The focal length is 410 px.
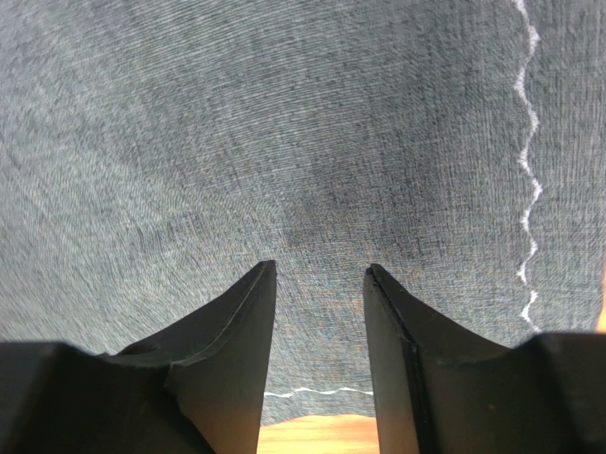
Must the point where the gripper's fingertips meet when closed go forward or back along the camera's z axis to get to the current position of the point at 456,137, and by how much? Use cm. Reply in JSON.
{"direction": "back", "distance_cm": 2.1}

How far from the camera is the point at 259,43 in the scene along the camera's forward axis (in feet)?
0.42

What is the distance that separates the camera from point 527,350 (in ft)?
0.12

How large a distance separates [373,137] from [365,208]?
27mm

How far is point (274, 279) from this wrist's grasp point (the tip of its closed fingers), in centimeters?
1.6

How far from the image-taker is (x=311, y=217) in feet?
0.51

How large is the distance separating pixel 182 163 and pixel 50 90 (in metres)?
0.06

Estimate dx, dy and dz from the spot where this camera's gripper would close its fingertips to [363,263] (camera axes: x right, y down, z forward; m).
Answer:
(0.019, -0.002, 0.012)

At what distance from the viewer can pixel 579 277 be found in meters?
0.14

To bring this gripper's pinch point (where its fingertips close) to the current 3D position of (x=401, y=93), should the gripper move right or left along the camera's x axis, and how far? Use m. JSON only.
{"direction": "right", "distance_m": 0.025}

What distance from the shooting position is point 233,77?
135mm

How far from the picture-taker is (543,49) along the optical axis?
0.11m

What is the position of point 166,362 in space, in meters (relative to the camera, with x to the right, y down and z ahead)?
(-0.020, 0.020, 0.061)

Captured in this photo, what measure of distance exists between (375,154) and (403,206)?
0.072ft

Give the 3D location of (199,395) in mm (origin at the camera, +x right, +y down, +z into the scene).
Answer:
(-16, 25, 62)

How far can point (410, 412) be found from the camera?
0.07m

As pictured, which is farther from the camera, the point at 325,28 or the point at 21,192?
the point at 21,192

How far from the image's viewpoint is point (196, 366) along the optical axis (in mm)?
61

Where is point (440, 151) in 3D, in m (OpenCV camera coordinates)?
(0.045, -0.025, 0.131)

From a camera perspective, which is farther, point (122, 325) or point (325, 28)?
point (122, 325)

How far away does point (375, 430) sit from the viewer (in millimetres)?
217

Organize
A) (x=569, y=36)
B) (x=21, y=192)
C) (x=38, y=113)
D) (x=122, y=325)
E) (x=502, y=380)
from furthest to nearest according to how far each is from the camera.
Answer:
(x=122, y=325) → (x=21, y=192) → (x=38, y=113) → (x=569, y=36) → (x=502, y=380)

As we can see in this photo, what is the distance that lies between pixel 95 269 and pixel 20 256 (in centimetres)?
4.2

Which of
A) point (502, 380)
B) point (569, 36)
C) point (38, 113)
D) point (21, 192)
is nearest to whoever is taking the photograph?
point (502, 380)

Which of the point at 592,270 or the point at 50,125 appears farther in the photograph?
the point at 50,125

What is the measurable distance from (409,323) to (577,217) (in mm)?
85

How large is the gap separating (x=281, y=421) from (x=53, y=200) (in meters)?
0.16
